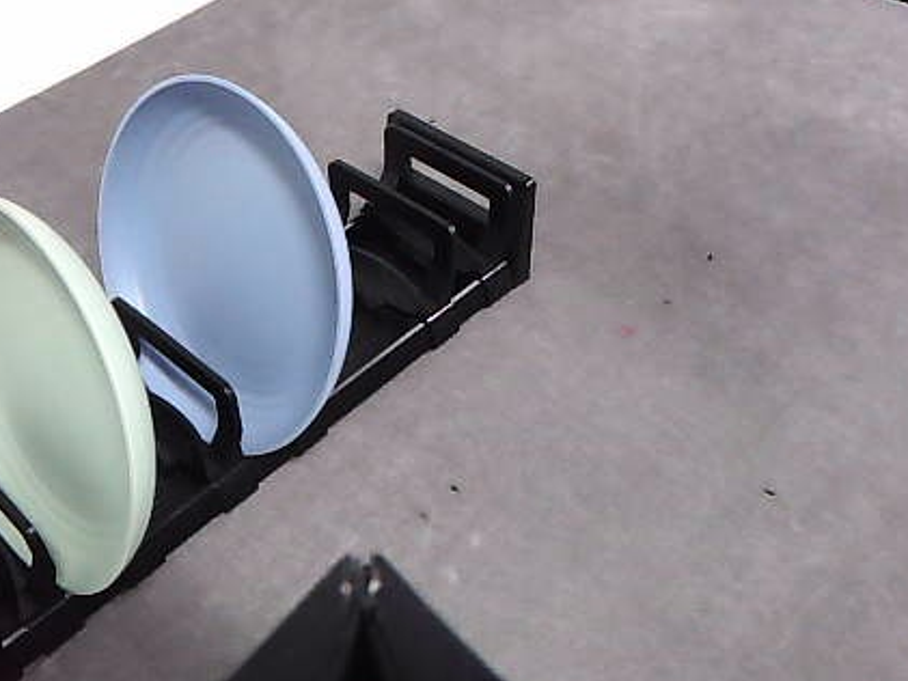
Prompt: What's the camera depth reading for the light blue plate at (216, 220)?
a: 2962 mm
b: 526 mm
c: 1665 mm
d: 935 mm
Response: b: 526 mm

